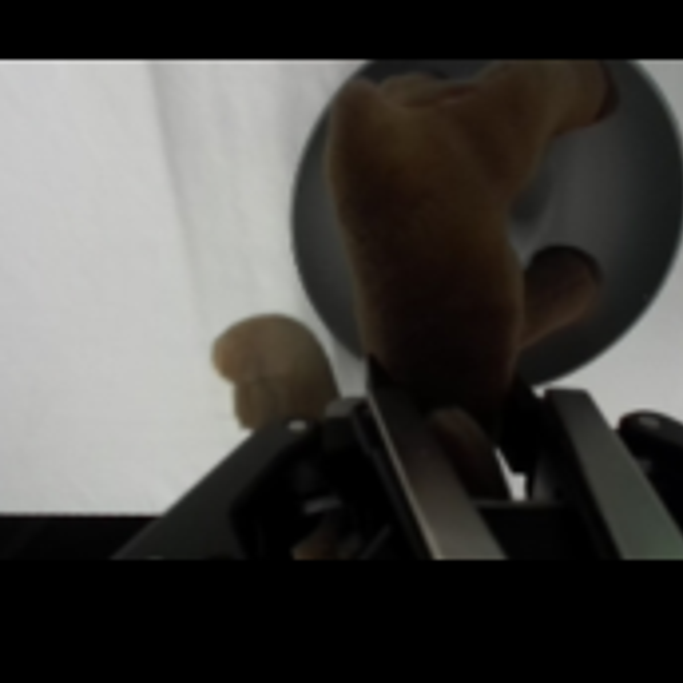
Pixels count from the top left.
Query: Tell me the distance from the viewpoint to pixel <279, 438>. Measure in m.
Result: Pixel <279, 438> sits about 0.104 meters away.
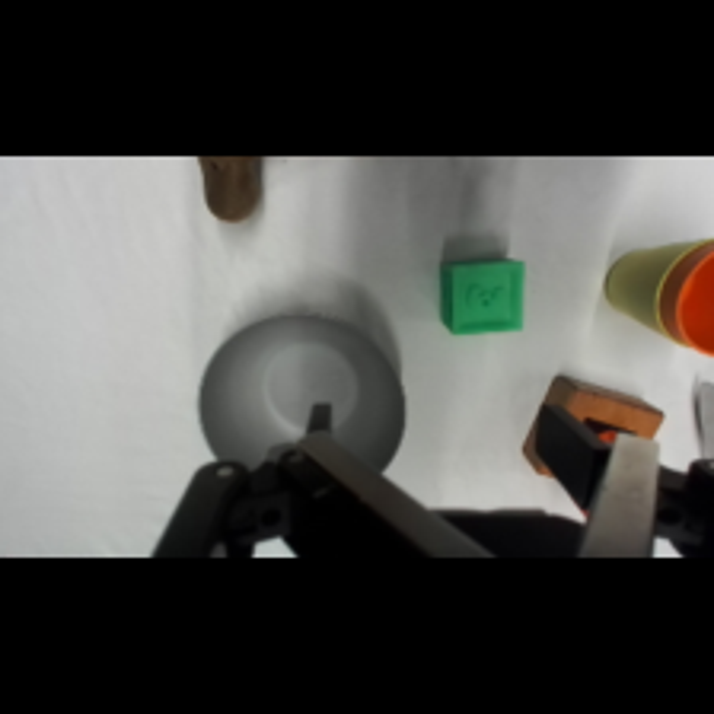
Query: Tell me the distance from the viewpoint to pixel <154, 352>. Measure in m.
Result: Pixel <154, 352> sits about 0.370 meters away.
